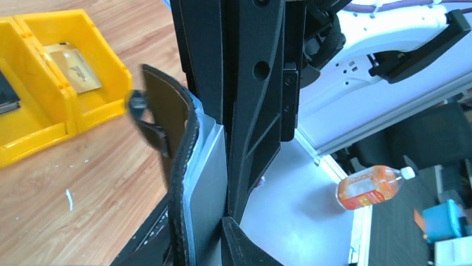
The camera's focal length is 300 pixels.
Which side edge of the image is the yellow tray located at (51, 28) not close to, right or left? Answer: right
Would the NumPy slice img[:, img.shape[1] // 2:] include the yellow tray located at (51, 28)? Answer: no
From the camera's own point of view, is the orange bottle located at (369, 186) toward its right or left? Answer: right
